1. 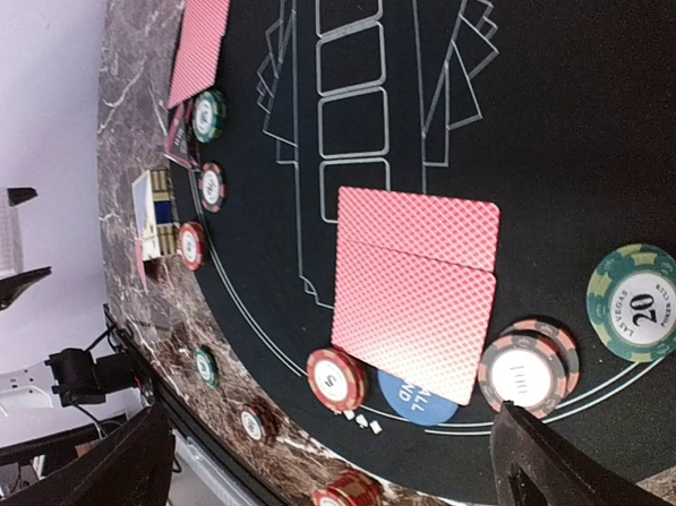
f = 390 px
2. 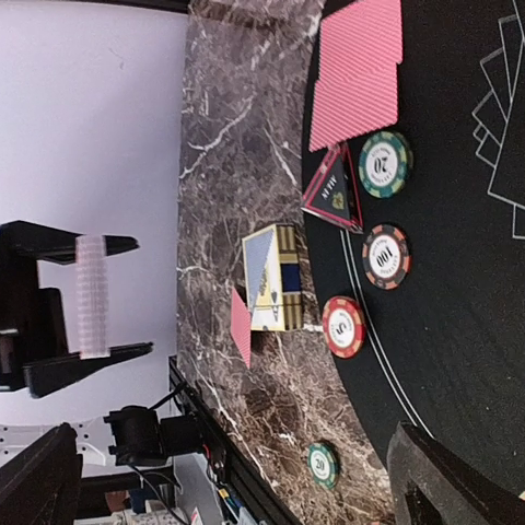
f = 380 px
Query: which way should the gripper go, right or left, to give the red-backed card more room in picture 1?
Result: left
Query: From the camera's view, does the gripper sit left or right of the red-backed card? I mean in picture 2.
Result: left
